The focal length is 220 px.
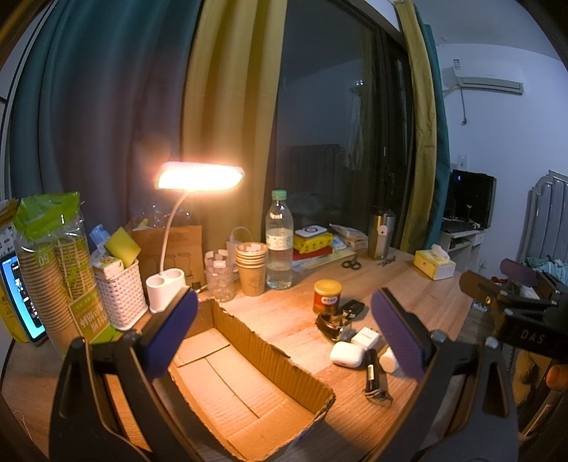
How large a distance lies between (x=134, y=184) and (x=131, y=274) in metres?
0.230

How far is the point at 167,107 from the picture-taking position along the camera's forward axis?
39.2cm

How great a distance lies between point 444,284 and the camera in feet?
1.605

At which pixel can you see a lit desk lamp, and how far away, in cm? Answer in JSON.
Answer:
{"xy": [199, 175], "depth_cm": 29.0}

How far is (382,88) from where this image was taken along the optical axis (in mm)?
1028

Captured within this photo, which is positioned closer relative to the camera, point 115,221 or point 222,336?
point 222,336

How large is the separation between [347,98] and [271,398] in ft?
4.201

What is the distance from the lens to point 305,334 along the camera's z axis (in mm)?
367

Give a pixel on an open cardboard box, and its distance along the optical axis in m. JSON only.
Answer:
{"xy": [269, 351], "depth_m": 0.255}

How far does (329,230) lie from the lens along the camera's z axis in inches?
33.94

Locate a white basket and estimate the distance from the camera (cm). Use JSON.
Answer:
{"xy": [118, 295], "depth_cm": 29.5}

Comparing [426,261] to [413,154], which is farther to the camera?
[413,154]

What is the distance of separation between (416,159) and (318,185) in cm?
69.3

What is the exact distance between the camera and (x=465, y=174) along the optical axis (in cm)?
134.6

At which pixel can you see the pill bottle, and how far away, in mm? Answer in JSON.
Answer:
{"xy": [386, 359], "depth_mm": 263}

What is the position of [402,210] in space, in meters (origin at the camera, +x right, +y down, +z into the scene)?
(0.738, -0.120, 1.186)

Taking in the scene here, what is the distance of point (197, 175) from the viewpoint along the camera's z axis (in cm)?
28.6

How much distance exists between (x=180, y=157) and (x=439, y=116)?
1.379 meters

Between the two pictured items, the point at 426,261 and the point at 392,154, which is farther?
the point at 392,154

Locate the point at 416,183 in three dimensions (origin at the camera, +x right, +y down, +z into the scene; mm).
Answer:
(801, -277, 1101)

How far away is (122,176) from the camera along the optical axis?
0.416 metres
